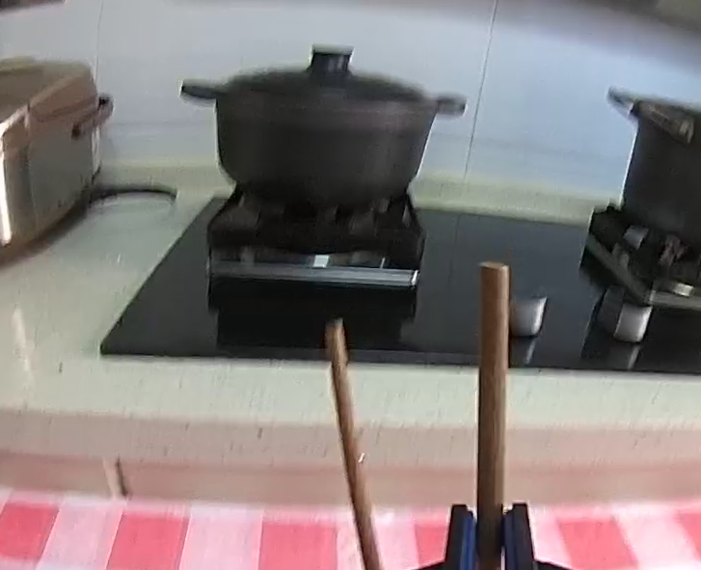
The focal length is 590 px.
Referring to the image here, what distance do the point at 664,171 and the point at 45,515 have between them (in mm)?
711

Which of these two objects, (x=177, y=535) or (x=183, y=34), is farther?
(x=183, y=34)

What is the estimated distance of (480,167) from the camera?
933mm

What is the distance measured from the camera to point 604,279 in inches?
26.05

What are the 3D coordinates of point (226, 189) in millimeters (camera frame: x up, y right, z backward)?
(150, -197, -912)

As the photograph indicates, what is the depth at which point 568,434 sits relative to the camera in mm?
389

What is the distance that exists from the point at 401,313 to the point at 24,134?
0.466m

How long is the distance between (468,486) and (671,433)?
0.163 metres

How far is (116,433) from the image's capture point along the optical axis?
1.259ft

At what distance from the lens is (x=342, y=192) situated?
23.01 inches

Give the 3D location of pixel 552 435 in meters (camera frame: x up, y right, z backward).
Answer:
(-0.104, 0.140, -0.389)

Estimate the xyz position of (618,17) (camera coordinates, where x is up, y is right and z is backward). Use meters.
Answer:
(0.453, 0.402, -0.831)

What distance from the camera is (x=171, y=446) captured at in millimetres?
387

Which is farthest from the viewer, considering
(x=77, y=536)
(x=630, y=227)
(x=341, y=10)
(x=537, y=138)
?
(x=537, y=138)

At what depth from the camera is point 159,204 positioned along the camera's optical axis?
0.831 meters

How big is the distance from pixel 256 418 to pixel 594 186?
0.774m

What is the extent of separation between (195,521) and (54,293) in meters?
0.284

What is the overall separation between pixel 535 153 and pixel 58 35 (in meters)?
0.817

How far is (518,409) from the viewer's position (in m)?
0.402

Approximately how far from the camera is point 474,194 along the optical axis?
0.918m

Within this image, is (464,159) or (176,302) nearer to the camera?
(176,302)

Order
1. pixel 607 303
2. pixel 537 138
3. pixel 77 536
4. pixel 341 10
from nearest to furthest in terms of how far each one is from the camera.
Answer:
pixel 77 536, pixel 607 303, pixel 341 10, pixel 537 138
